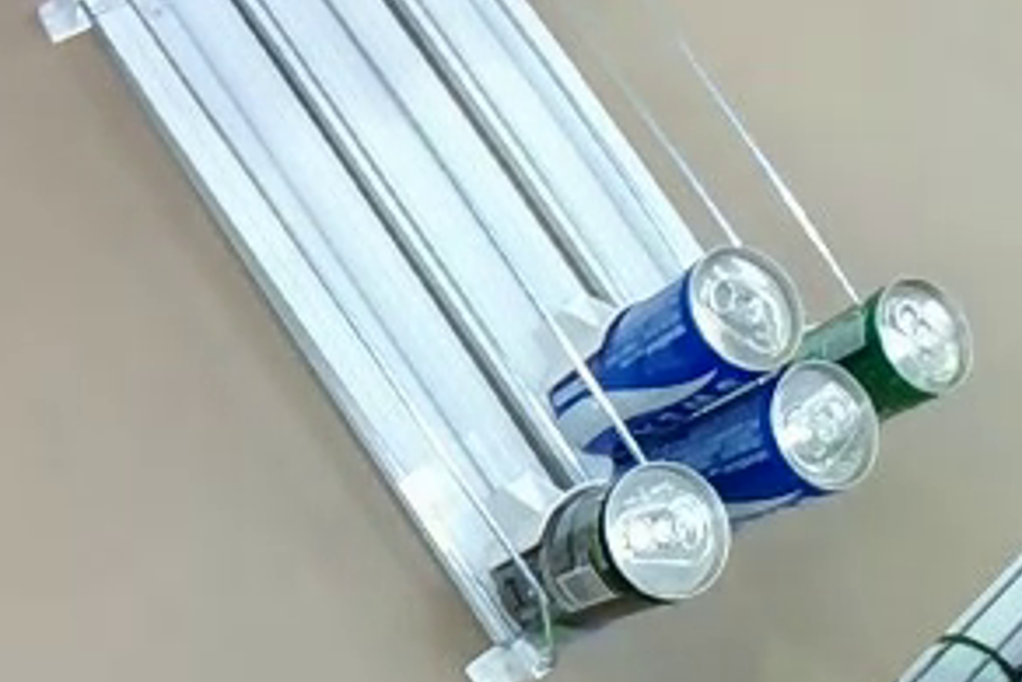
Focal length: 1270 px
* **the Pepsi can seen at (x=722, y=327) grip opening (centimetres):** 5
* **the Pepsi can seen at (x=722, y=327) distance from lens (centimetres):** 47
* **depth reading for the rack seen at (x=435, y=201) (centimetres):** 59
